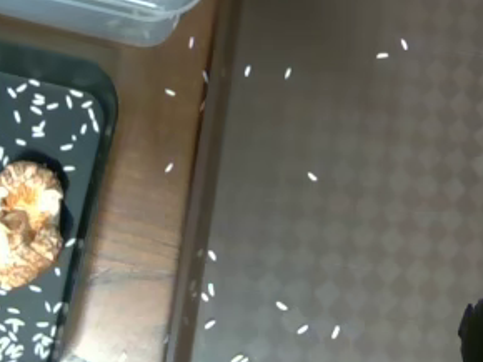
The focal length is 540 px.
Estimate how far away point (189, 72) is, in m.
0.318
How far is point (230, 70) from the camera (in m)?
0.319
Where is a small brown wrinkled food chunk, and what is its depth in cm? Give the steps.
Pixel: (22, 194)
Endpoints: (21, 162), (21, 284)
Apparent size = 284 - 162 = 122 px
Real size ≈ 6.2 cm
Distance from the camera = focal length × real size / apparent size = 540 × 6.2 / 122 = 27.4 cm
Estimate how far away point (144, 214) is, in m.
0.307
